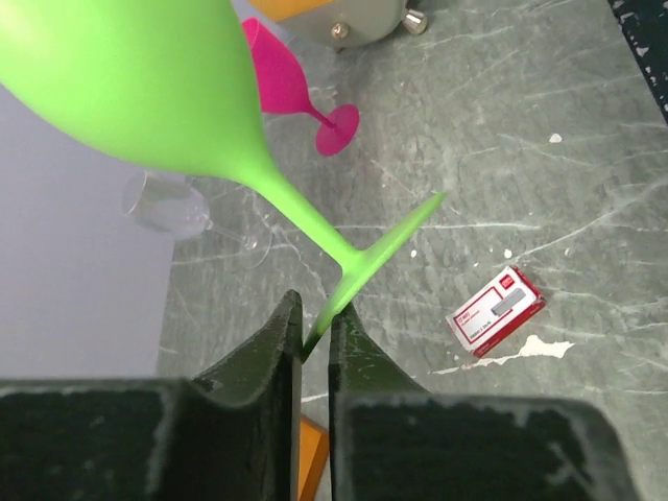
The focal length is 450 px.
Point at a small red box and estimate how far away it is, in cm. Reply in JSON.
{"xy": [503, 305], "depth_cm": 34.6}
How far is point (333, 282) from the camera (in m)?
0.500
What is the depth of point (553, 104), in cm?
39.1
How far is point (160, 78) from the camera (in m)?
0.117
